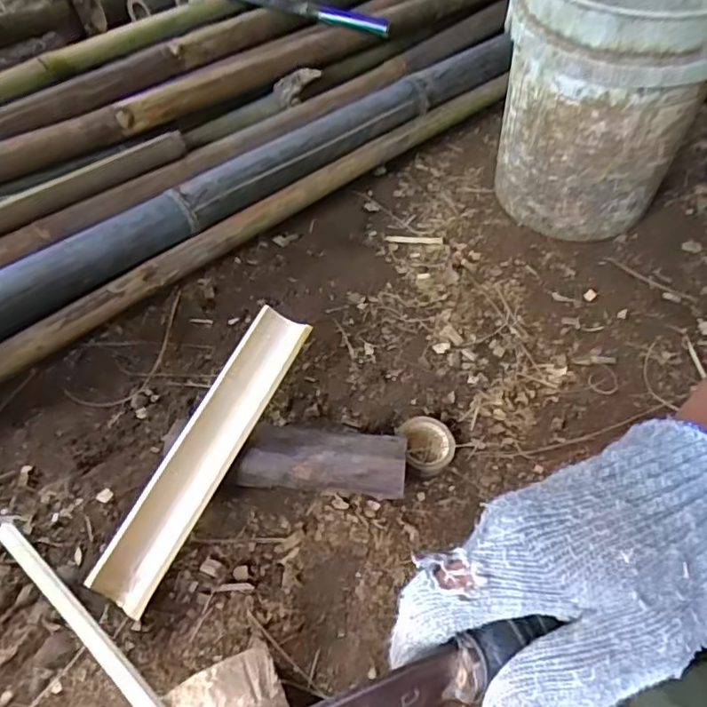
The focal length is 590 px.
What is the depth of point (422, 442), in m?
0.724
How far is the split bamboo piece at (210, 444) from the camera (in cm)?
64.7
